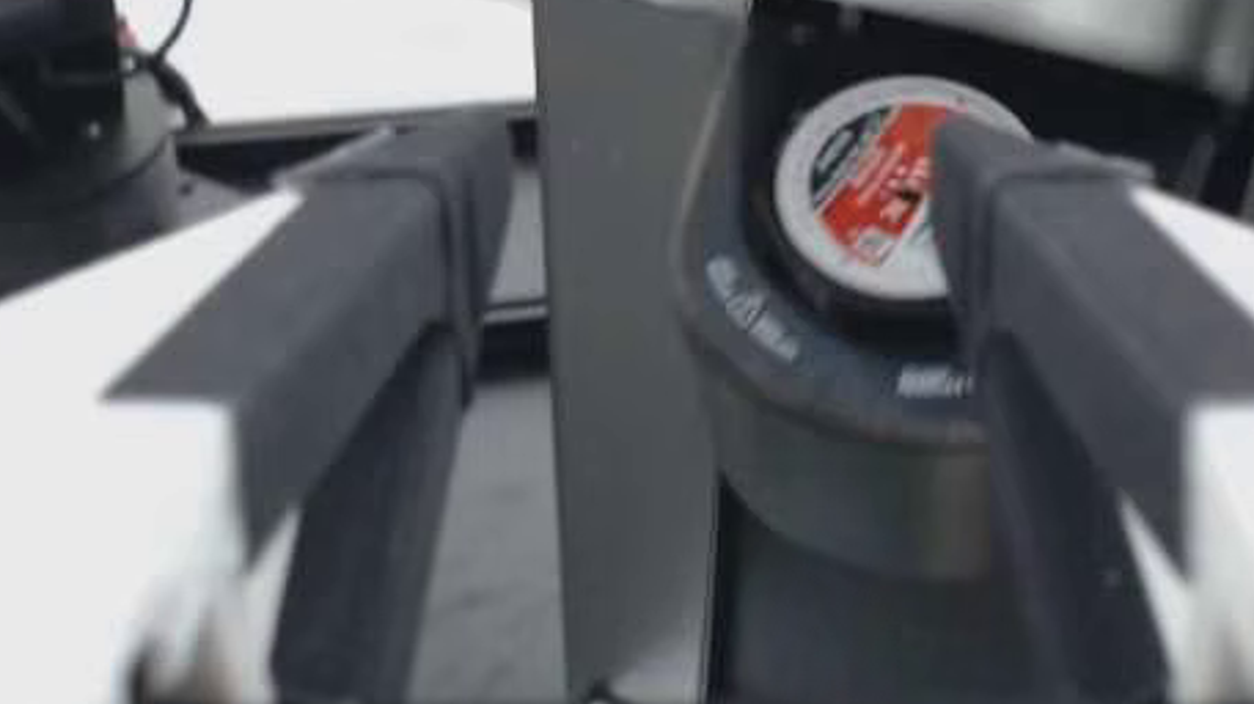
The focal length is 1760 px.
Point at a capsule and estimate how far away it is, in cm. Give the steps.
Pixel: (884, 171)
Edge pixels: (830, 281), (936, 79)
Span in pixels = √((936 - 830)² + (281 - 79)²) = 228 px
Real span ≈ 4.1 cm
Distance = focal length · real span / span in pixels = 1760 · 4.1 / 228 = 31.6 cm
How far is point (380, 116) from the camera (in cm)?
84.9
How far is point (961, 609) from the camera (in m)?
0.449
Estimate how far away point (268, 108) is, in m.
0.878
